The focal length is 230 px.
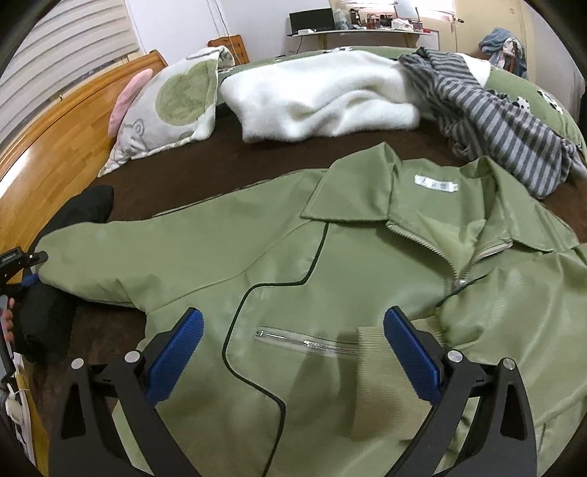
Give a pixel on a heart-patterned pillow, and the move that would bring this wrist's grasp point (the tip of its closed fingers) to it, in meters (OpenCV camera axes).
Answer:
(172, 106), offset (-0.381, -0.474, 0.415)

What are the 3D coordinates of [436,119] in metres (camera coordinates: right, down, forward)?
(0.301, -0.264, 0.348)

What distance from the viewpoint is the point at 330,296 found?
0.183 metres

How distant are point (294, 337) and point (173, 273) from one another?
0.430 ft

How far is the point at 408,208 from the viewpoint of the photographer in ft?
0.691

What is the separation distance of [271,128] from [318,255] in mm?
285

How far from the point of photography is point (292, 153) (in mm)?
373

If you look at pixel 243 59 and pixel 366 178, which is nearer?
pixel 366 178

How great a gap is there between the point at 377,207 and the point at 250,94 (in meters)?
0.369

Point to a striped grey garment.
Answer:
(495, 117)

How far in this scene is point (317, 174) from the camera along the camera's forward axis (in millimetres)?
281

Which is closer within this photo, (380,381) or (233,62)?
(380,381)

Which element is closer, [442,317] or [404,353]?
[404,353]

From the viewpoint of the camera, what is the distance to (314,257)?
0.690ft

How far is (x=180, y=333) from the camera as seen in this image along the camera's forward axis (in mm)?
85

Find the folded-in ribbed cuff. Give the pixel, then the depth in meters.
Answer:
[371,374], 0.127 meters

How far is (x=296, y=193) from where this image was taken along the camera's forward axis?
0.883 ft

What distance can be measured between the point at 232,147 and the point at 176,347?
45.9 centimetres

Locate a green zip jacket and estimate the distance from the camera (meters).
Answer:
(330, 264), 0.202 meters

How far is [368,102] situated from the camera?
360 millimetres

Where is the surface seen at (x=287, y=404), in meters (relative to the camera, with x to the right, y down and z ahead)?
(-0.003, 0.114, 0.133)

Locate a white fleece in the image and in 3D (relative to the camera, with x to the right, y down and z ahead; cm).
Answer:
(315,98), at (4.2, -27.2, 35.7)

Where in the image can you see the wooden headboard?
(55, 146)
